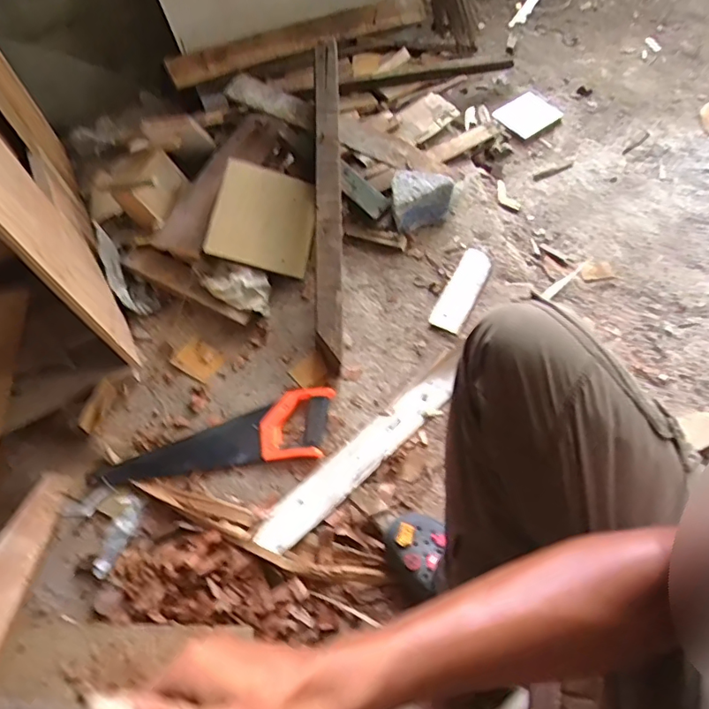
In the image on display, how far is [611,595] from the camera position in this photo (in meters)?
0.324

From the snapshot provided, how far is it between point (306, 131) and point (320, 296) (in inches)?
15.14

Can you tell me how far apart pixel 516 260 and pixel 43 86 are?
1.203m

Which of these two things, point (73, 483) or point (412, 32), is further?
point (412, 32)

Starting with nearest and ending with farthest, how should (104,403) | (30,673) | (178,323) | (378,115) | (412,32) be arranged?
(30,673) < (104,403) < (178,323) < (378,115) < (412,32)

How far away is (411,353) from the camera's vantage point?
962mm

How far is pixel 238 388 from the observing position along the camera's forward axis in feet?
3.133

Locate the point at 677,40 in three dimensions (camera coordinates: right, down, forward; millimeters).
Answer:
(906, -882, 1431)

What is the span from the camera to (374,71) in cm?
122.7

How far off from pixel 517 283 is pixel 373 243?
30.5 centimetres

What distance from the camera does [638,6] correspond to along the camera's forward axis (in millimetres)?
1432

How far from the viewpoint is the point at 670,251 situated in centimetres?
110.1

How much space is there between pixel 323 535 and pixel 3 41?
130.2cm

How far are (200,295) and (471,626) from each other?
83.8cm

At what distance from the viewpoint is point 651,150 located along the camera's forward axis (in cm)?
122.5

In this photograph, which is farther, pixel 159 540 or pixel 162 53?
pixel 162 53

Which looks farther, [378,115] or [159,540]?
[378,115]

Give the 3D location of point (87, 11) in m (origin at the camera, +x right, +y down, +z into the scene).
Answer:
(-0.594, -0.763, 1.134)

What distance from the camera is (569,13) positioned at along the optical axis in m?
1.561

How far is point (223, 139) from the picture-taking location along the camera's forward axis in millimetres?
1213

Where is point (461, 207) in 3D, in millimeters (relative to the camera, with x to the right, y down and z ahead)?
(233, -319, 1111)

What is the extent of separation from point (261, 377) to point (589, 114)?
1060 millimetres

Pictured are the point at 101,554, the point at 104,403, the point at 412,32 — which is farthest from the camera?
the point at 412,32
